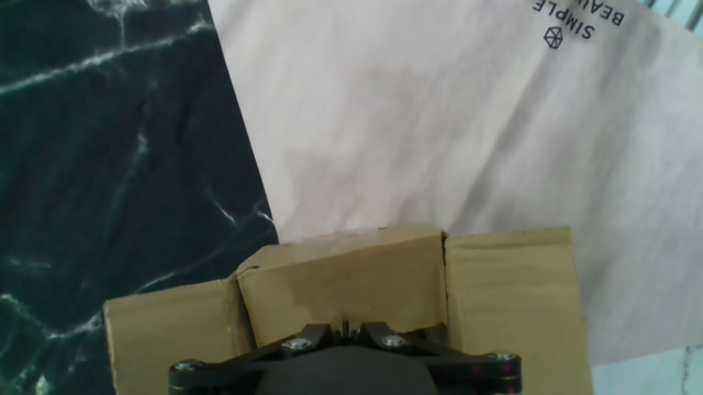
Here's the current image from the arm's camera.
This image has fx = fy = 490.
Query: Estimate the distance between the camera and the spot at column 615, row 52. Measure in cm. Round it.
Result: 41
Query: Estimate the distance between the camera and the spot at column 285, row 322. Measure in cm. Round it.
Result: 25
Query: Estimate the distance between the camera and the spot at column 258, row 305. Measure in cm. Round it.
Result: 25
Query: Estimate the distance between the camera and the spot at column 389, row 34. Measure in cm. Round it.
Result: 39
